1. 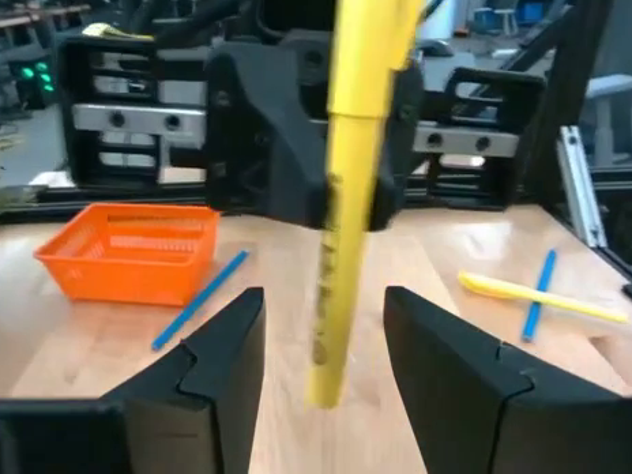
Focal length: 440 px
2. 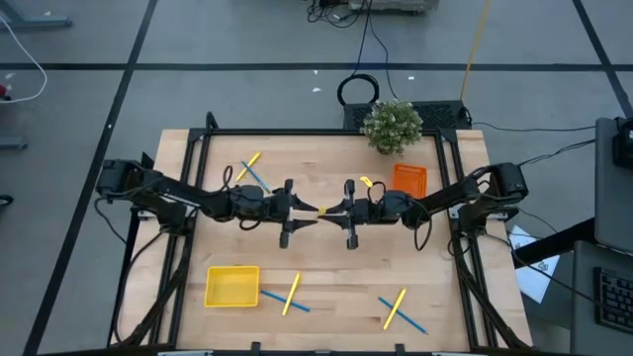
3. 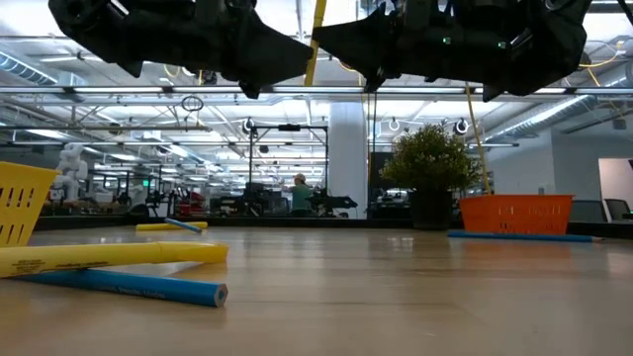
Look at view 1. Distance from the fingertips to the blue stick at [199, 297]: 34 centimeters.
